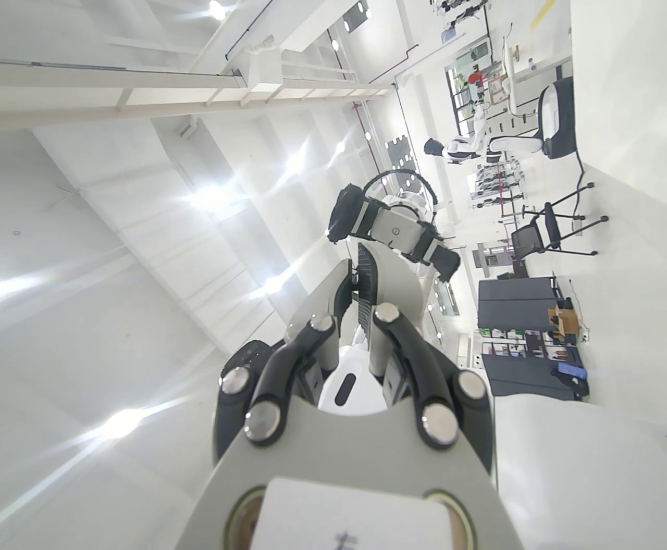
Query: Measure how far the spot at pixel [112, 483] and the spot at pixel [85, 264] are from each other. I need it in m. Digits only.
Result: 3.70
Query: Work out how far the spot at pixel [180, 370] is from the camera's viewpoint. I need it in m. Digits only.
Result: 4.85
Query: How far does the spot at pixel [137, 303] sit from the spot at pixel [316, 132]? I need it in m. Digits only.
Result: 6.47
